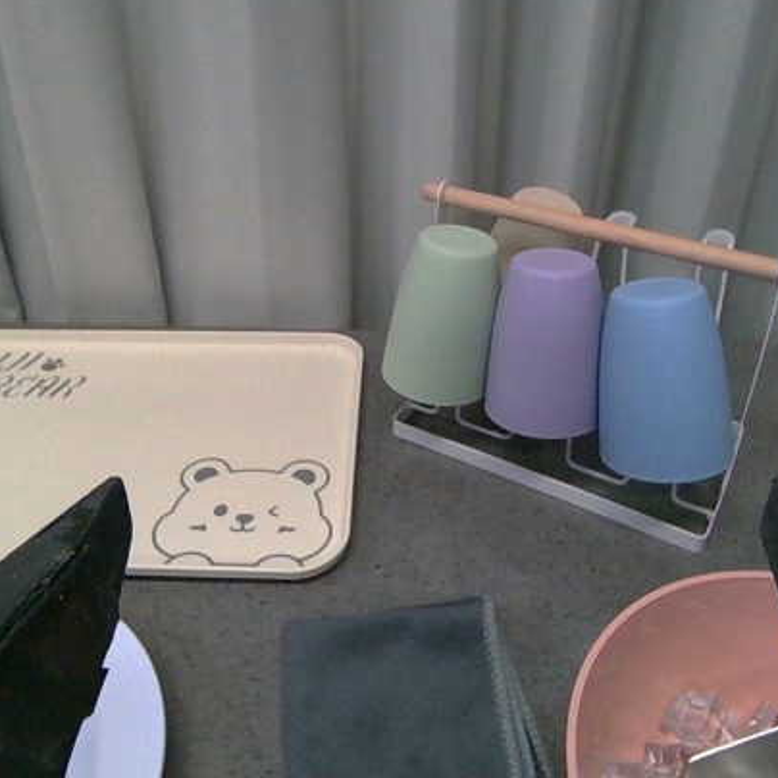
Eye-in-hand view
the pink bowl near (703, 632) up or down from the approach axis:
down
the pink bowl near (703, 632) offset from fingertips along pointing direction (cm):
15
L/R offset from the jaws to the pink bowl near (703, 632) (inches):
right by 6
